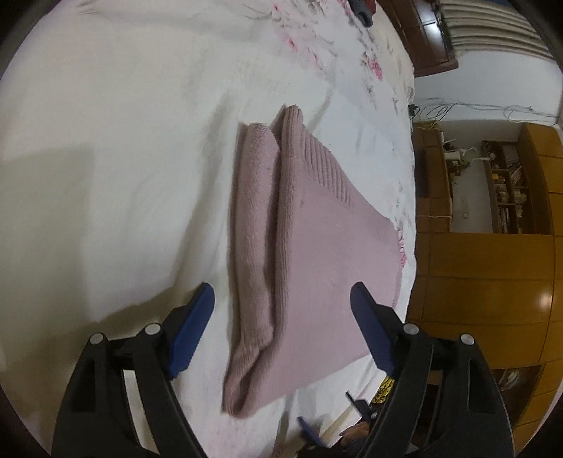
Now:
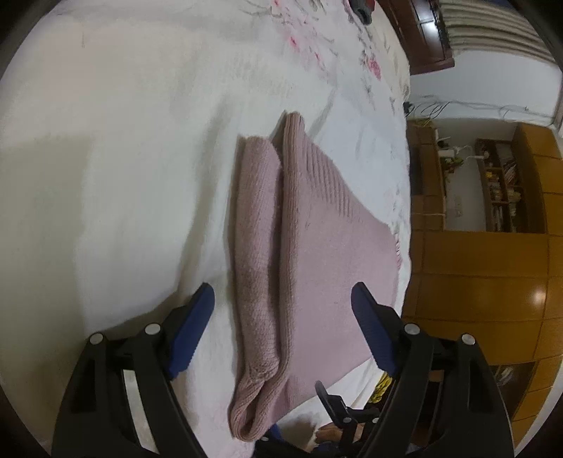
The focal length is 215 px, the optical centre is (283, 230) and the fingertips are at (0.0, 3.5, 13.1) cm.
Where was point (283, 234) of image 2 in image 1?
[280, 207]
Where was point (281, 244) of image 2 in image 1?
[277, 216]
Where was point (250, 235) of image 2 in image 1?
[248, 205]
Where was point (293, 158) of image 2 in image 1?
[290, 143]
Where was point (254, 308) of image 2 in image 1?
[251, 274]
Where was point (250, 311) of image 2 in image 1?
[247, 277]
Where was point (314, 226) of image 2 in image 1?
[309, 203]
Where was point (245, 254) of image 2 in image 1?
[243, 222]
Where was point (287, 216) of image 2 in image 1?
[283, 192]
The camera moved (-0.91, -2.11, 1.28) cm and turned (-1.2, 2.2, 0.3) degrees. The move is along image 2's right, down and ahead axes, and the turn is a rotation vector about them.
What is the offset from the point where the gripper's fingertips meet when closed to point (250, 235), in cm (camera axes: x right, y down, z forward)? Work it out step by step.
In image 1: (248, 205)
Lens distortion: small
Corrected for the turn = (248, 205) rotated by (1.2, -2.2, -0.3) degrees = (239, 200)
Disparity in y = 200 − 235 = -35 px
Pixels from centre = 200 − 230 = -30 px
Depth = (focal length × move down − pixels from centre × move ahead) ÷ disparity = (215 × (-2.11) − (-30) × 1.28) ÷ (-35) = (-453.65 − (-38.4)) ÷ (-35) = -415.25 ÷ (-35) = 11.9 cm
Right of the camera = (x − centre x) × depth ÷ focal length = (250 − 283) × 11.9 ÷ 215 = -1.8 cm
Down from the camera = (y − centre y) × depth ÷ focal length = (235 − 230) × 11.9 ÷ 215 = 0.3 cm
Offset = (right, down, depth) − fingertips = (-1.8, 0.3, 11.9) − (0.0, 3.5, 13.1) = (-1.8, -3.2, -1.2) cm
Between the fingers? no
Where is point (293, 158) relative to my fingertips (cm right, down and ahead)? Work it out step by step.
In image 1: (290, 143)
Lens distortion: too large to triangulate
Depth by eye ≈ 14.9 cm
Right of the camera ≈ 0.7 cm
Down from the camera ≈ -5.2 cm
Offset = (right, down, depth) − fingertips = (0.7, -5.2, 14.9) − (0.0, 3.5, 13.1) = (0.7, -8.7, 1.8) cm
Between the fingers? no
